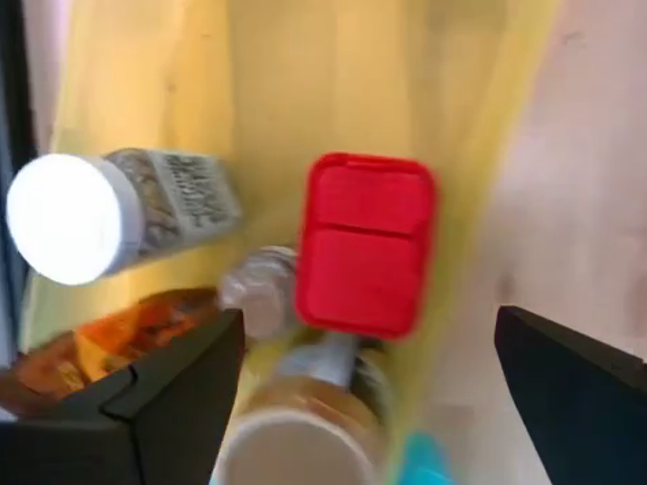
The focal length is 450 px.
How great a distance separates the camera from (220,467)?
147 millimetres

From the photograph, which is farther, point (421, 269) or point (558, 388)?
point (421, 269)

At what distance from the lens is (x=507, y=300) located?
229mm

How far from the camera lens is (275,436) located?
0.141m

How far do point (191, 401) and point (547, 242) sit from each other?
0.653ft

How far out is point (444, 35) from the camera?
21.6 centimetres

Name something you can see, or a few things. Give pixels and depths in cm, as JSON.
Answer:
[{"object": "orange bag", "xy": [94, 345], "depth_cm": 18.7}, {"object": "white-capped spice jar", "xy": [94, 217], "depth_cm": 14.7}, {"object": "red-lidded container", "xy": [367, 243], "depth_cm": 15.6}]

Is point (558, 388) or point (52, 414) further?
point (558, 388)

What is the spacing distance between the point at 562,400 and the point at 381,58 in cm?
18.9

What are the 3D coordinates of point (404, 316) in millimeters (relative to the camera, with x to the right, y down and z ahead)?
(29, 27, 158)

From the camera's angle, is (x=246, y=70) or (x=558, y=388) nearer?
(x=558, y=388)

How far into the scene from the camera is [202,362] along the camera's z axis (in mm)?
81

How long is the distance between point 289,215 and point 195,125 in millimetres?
72

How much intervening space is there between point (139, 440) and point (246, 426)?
0.088 m

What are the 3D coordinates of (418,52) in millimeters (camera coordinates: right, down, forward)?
(47, -94, 219)

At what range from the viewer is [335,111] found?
0.232 meters

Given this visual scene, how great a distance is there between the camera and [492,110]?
0.711 feet

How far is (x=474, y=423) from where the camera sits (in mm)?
242
